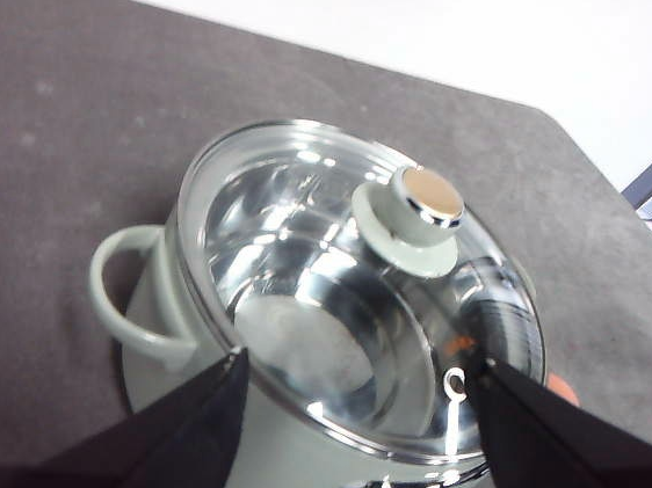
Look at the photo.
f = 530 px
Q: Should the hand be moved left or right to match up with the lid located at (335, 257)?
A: left
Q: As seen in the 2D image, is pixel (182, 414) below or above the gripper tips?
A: below
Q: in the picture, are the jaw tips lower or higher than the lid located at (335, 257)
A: lower
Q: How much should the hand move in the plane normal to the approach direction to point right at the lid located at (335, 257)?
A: left by 18 mm, down by 71 mm
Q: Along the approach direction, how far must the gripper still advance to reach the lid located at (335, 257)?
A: roughly 268 mm
